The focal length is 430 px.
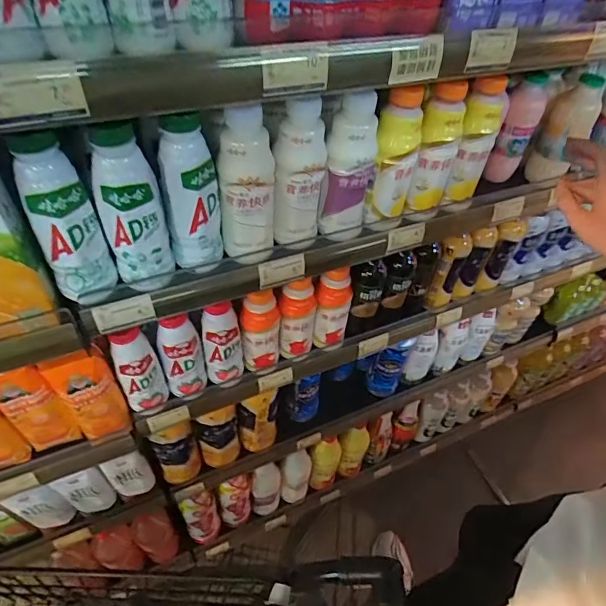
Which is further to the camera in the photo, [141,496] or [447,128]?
[141,496]

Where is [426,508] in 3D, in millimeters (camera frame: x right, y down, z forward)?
(385, 641, 1333)

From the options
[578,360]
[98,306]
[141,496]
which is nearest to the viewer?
[98,306]

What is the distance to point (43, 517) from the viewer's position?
2.618 feet

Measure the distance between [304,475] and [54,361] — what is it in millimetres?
857

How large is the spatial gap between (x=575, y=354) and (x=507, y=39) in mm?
1339

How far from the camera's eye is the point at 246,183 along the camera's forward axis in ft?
1.558

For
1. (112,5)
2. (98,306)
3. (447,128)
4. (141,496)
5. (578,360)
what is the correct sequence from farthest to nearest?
(578,360) → (141,496) → (447,128) → (98,306) → (112,5)

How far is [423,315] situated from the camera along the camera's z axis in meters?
0.861

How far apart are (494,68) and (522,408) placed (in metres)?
1.375

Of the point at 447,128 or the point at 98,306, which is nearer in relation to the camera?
the point at 98,306

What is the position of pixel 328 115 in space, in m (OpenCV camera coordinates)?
(0.033, -0.239, 0.545)

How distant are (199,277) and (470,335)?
787 mm

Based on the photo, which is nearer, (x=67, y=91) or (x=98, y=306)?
(x=67, y=91)

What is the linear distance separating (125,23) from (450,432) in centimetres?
141.8

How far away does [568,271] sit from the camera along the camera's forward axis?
1013 mm

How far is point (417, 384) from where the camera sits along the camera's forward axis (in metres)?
1.148

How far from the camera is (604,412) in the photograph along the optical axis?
61.90 inches

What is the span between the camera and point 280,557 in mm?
1329

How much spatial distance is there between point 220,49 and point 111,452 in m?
0.647

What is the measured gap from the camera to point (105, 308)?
1.625 feet

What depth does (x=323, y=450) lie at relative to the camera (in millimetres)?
1165

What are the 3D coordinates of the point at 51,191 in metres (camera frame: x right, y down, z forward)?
(-0.236, -0.105, 0.402)
